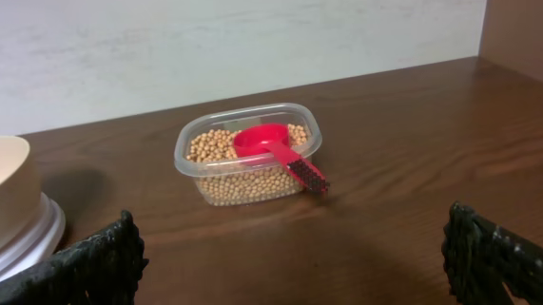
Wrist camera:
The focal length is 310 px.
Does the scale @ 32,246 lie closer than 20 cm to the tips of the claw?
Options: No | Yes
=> No
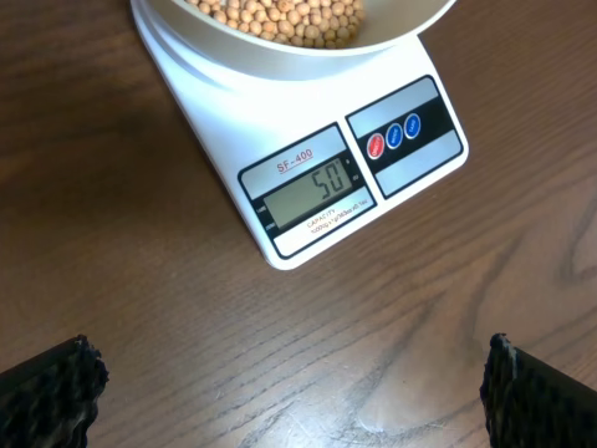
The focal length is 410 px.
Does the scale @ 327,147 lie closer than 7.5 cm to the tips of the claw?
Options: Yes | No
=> No
